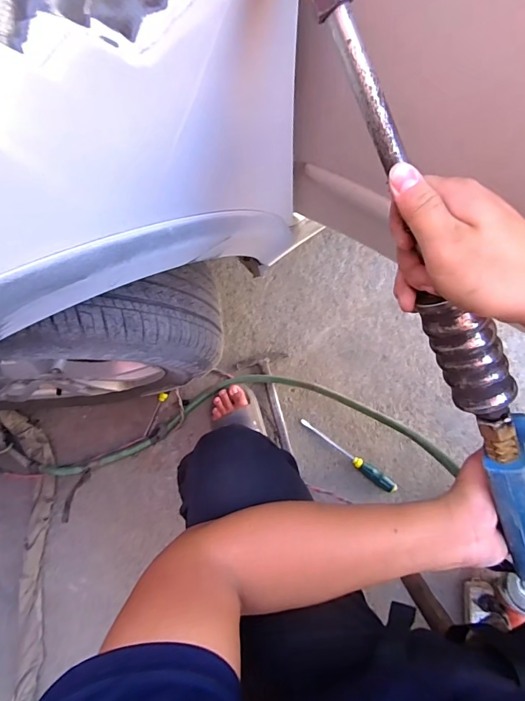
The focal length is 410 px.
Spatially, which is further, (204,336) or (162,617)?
(204,336)

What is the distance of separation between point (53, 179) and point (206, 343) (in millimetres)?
333

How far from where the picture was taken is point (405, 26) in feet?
0.93

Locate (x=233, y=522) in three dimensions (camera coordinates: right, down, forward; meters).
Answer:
(-0.025, 0.148, 0.350)

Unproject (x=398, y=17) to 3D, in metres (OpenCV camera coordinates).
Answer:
(0.094, -0.230, 0.281)

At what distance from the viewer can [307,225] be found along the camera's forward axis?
0.69 m

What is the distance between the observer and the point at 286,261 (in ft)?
3.25

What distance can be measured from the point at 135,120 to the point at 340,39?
0.466 ft

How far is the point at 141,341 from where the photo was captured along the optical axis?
492 mm

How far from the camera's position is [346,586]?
0.36 metres

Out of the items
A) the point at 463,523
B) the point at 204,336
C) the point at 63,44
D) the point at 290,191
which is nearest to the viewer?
the point at 63,44

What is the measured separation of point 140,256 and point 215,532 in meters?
0.25

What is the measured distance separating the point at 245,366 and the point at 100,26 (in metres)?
0.76

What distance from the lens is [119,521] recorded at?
0.91m

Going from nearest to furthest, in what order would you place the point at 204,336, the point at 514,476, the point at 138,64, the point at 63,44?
the point at 63,44, the point at 138,64, the point at 514,476, the point at 204,336

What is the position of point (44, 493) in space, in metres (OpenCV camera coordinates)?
(-0.478, 0.315, 0.892)

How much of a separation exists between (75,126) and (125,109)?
1.34 inches

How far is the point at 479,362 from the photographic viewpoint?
0.29m

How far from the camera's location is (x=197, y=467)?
0.45 m

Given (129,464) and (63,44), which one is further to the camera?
(129,464)

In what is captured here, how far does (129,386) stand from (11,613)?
579mm

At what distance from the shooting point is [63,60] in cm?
22.6

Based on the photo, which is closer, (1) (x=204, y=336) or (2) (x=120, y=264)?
(2) (x=120, y=264)
